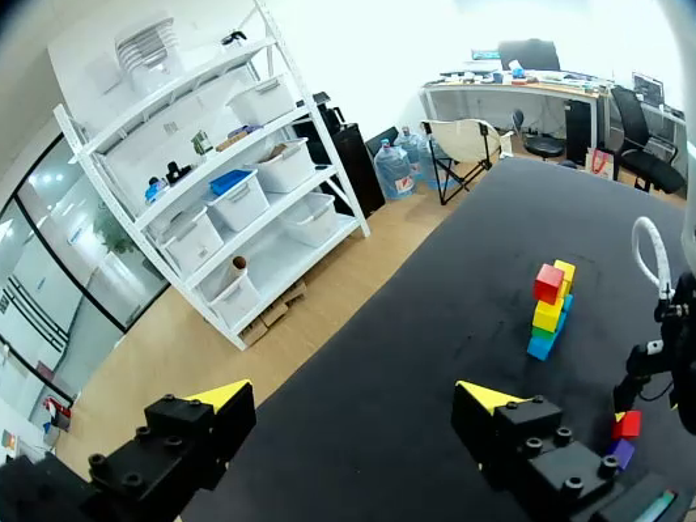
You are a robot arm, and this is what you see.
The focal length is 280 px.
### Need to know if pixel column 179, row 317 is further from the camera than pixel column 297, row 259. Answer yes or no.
Yes

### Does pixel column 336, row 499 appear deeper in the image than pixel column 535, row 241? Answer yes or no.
No

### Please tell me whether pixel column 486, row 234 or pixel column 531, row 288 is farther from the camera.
Pixel column 486, row 234

